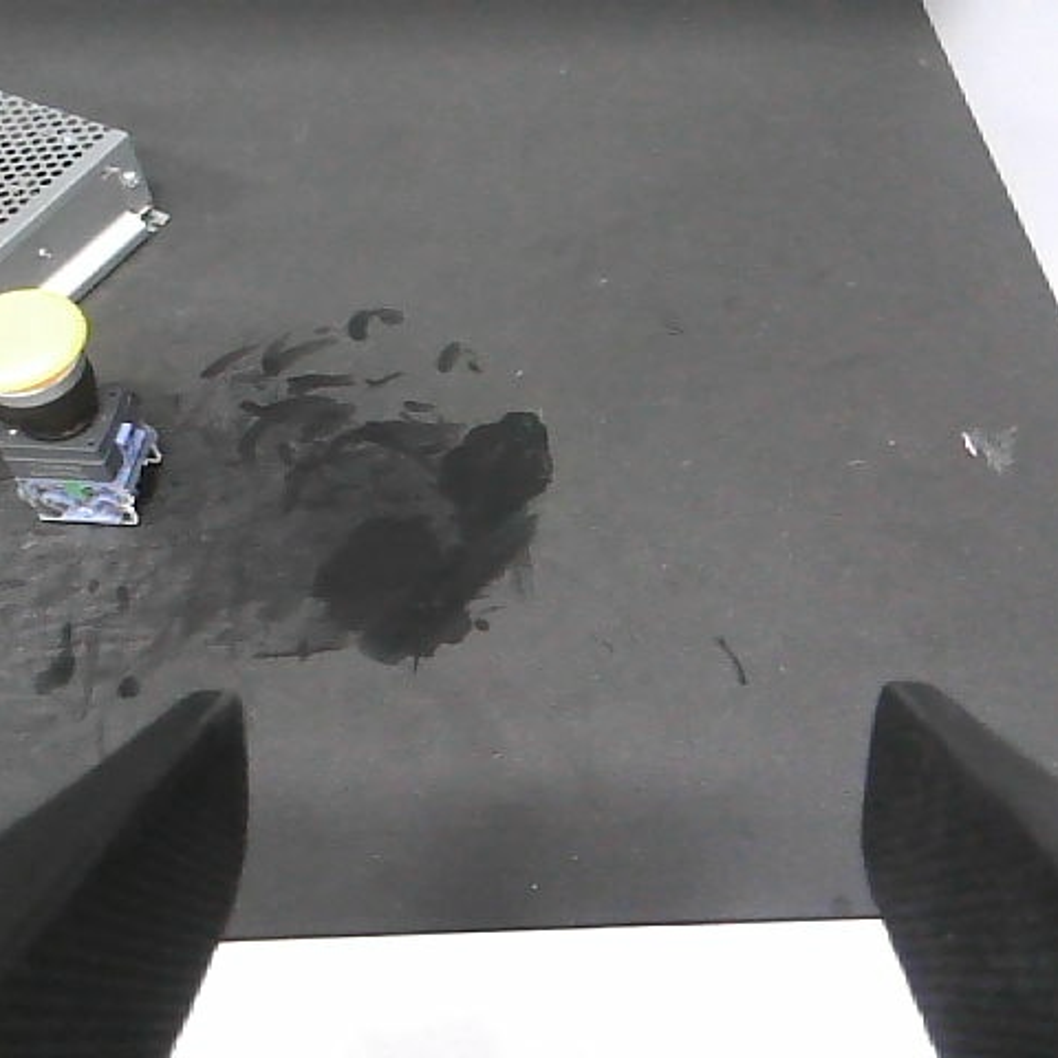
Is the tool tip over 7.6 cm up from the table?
yes
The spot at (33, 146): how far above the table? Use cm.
3.9
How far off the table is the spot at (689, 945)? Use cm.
2.3
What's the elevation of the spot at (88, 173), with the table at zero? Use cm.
3.8
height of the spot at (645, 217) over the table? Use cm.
0.0
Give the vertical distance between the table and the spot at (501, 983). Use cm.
2.3
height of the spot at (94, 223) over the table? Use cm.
2.0
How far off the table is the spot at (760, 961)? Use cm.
2.3
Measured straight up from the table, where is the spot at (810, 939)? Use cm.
2.3
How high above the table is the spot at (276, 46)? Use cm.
0.0
